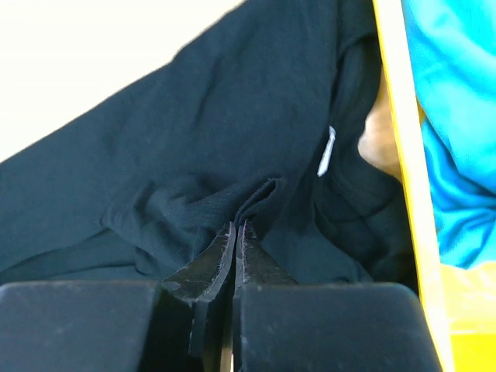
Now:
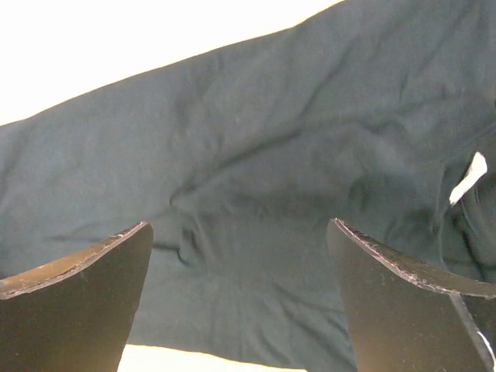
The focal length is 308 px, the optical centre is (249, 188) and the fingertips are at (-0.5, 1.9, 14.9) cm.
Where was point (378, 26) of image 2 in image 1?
[233, 42]
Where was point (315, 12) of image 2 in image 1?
[186, 43]
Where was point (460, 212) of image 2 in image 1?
[330, 177]
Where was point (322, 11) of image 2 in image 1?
[190, 41]
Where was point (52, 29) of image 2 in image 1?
out of view
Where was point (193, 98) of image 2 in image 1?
[116, 130]
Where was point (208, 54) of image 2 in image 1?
[120, 93]
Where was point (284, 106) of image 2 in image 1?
[181, 120]
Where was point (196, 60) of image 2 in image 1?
[112, 99]
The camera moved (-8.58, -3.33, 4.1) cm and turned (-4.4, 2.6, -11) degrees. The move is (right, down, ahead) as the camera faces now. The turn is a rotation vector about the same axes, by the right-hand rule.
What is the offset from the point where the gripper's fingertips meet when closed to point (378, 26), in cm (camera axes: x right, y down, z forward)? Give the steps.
In image 1: (233, 42)
Lens distortion: small
Corrected for the turn = (233, 42) rotated by (4.4, -2.6, 11) degrees = (250, 10)
Disparity in x = 250 - 378 = -128 px
Pixels from centre = 250 - 249 = 1 px
Depth = (focal length * move right - pixels from centre * move ahead) / disparity = (308 * (-8.58) - 1 * 4.1) / (-128) = (-2642.64 - 4.1) / (-128) = -2646.74 / (-128) = 20.7 cm
Right of the camera: about 8.8 cm
Down from the camera: about -11.1 cm
Offset = (right, down, depth) - fingertips = (8.8, -11.1, 20.7) - (-0.5, 1.9, 14.9) = (9.3, -13.0, 5.8) cm
Is that point where the fingertips would close? no
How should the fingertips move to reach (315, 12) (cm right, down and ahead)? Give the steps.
In image 1: (186, 43)
Lens distortion: small
Corrected for the turn = (186, 43) rotated by (4.4, -2.6, 11) degrees = (201, 0)
Disparity in x = 201 - 315 = -114 px
Pixels from centre = 201 - 249 = -48 px
Depth = (focal length * move right - pixels from centre * move ahead) / disparity = (308 * (-8.58) - (-48) * 4.1) / (-114) = (-2642.64 - (-196.8)) / (-114) = -2445.84 / (-114) = 21.5 cm
Right of the camera: about 4.7 cm
Down from the camera: about -12.5 cm
Offset = (right, down, depth) - fingertips = (4.7, -12.5, 21.5) - (-0.5, 1.9, 14.9) = (5.2, -14.4, 6.6) cm
Is that point where the fingertips would close? no
